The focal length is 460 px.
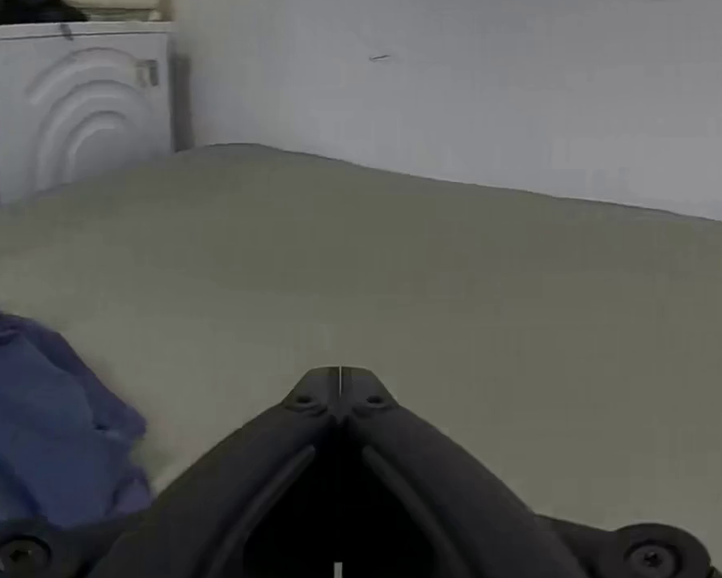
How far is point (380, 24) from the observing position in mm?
957

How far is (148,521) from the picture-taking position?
2.39 inches

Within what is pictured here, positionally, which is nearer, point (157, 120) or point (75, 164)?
point (75, 164)

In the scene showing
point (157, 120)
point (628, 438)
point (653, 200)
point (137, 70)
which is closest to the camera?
point (628, 438)

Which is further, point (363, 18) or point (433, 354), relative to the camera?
point (363, 18)

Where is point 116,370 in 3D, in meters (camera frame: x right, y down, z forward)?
(-0.214, 0.083, 0.376)

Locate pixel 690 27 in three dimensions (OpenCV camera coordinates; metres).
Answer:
(0.722, -0.500, 0.702)

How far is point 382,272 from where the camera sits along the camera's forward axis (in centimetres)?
57.8

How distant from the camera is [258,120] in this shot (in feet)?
3.927

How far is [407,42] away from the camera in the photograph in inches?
37.55

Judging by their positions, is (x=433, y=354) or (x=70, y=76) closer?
(x=433, y=354)

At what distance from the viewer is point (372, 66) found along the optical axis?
1.013 meters

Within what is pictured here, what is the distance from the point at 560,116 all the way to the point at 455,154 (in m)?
0.263

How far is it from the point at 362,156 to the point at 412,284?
660mm

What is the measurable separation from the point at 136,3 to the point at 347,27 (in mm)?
608

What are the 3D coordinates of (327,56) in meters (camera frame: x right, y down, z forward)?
(-0.082, -0.577, 1.041)

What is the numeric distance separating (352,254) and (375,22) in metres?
0.671

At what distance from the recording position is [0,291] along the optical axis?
17.31 inches

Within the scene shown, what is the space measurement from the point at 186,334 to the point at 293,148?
2.848 feet

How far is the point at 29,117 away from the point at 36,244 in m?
0.405

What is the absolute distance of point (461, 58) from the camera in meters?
0.927

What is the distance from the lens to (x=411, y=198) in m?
0.865

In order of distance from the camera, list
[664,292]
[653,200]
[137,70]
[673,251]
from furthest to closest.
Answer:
[137,70] > [653,200] > [673,251] > [664,292]
